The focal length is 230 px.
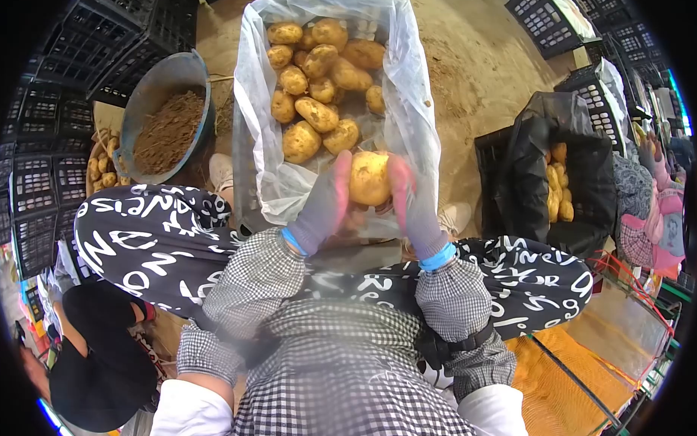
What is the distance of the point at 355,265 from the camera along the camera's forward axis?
47.5cm

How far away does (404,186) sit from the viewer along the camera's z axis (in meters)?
0.283

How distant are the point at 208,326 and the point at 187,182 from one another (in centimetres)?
55.5

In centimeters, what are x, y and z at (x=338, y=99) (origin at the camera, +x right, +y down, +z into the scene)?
(-2.6, -30.9, 55.2)

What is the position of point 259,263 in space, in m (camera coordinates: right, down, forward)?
(-0.109, 0.056, 0.266)

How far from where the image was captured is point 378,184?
0.289 meters

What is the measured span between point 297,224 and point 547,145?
55.1cm

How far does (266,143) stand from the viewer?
0.472m

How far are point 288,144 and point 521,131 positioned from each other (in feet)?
1.861

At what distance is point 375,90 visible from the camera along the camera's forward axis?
51.3 cm

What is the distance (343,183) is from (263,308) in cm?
19.5

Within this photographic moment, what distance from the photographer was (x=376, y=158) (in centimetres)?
28.3

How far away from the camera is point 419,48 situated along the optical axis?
1.086ft

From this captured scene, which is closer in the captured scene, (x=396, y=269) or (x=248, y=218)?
(x=248, y=218)

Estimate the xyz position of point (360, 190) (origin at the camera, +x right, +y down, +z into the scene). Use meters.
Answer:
(0.015, -0.035, 0.294)

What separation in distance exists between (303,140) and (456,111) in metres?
0.481

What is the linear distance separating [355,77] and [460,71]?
419 mm

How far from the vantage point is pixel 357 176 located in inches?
11.36

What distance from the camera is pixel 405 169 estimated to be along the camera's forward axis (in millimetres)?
281
